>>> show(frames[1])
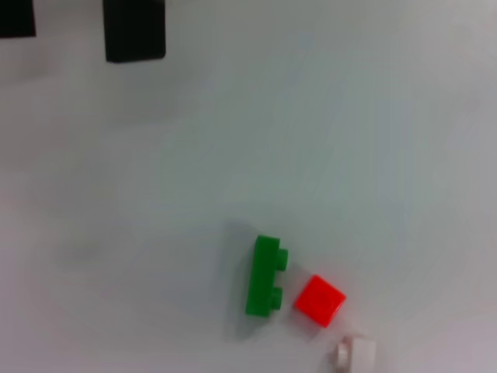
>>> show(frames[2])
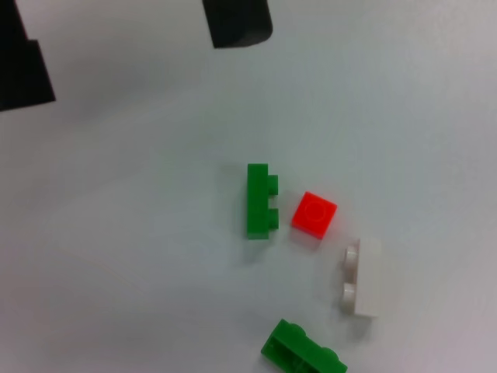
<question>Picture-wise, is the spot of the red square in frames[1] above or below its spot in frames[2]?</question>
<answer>below</answer>
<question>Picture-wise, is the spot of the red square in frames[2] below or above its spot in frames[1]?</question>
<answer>above</answer>
